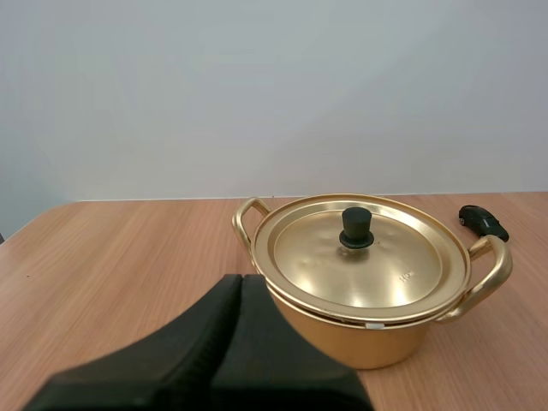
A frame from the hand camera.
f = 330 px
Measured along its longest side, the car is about 6.2 cm.
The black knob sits 25.7 cm from the camera.
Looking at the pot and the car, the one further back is the car.
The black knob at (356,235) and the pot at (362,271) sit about 3.0 cm from each other.
